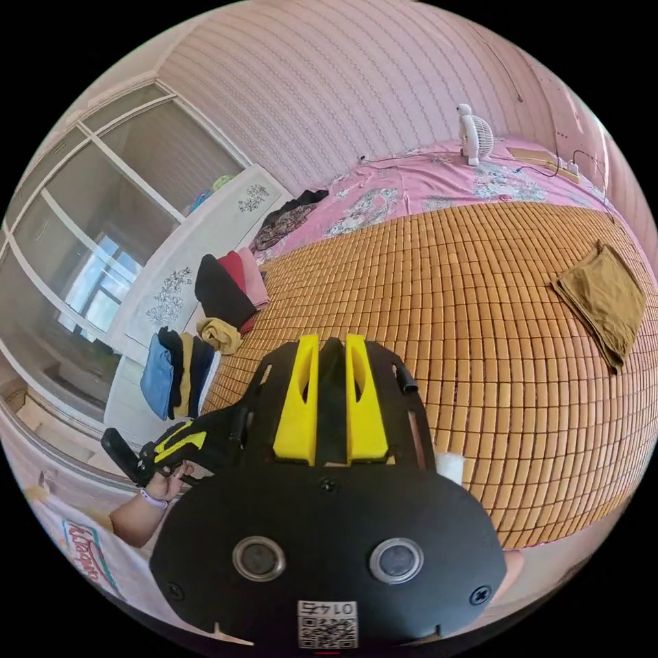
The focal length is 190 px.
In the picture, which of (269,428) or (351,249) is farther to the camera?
(351,249)

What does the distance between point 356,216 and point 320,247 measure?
21.9 cm

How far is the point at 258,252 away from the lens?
112.8 cm

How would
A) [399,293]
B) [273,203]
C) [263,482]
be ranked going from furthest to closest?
[273,203], [399,293], [263,482]

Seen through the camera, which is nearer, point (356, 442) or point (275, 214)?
point (356, 442)

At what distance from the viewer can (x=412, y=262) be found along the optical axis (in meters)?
0.445

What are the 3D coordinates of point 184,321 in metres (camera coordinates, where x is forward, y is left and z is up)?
(0.985, 0.904, 0.085)

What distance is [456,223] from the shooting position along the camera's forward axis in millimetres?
420

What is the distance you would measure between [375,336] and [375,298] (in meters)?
0.104

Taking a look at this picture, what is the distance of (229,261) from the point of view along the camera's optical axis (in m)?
0.675

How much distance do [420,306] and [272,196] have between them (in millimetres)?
1611

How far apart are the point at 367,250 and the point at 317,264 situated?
194 millimetres

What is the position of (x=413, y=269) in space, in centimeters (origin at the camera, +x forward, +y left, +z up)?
(43.2, -20.3, 16.0)

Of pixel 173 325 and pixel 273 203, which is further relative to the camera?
pixel 273 203

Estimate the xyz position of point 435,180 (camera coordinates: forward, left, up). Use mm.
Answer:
(574, -436, 639)

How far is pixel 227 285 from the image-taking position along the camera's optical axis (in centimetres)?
63.6

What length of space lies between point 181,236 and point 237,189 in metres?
0.585

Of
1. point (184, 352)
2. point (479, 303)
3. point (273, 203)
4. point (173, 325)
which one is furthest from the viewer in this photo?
point (273, 203)

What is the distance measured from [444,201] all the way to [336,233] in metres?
0.435

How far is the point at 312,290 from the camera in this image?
604 millimetres

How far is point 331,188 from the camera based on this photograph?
111.0 cm

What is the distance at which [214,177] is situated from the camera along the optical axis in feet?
3.426

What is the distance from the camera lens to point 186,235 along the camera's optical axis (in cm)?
93.6
